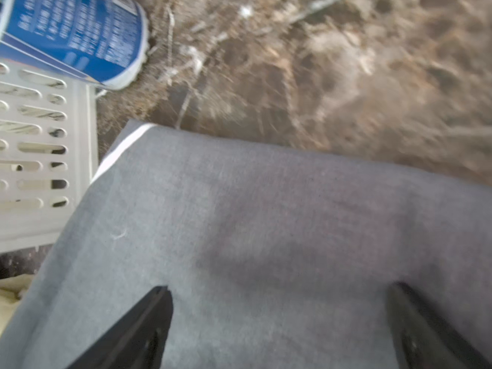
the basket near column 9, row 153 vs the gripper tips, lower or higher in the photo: higher
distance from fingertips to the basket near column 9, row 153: 19.6 cm
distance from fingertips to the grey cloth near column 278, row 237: 2.7 cm
